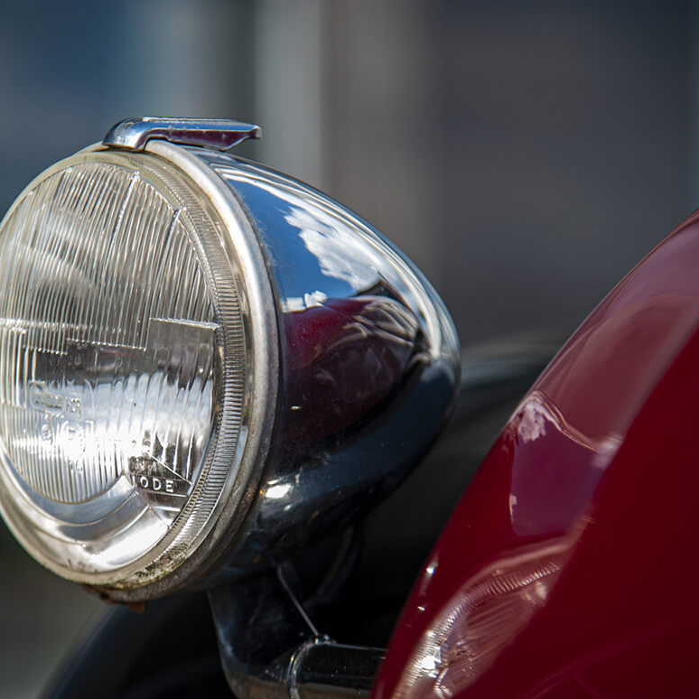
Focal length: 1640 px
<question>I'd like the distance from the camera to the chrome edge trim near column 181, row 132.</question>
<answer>Close to 27.2 inches.</answer>
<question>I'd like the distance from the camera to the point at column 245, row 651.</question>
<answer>Close to 27.9 inches.</answer>
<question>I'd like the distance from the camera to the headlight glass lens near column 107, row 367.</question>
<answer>Close to 26.6 inches.</answer>
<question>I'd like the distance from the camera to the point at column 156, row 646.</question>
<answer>Close to 33.2 inches.</answer>
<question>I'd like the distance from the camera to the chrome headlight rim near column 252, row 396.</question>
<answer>Close to 24.6 inches.</answer>
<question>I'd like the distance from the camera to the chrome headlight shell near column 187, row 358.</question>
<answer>Close to 25.3 inches.</answer>
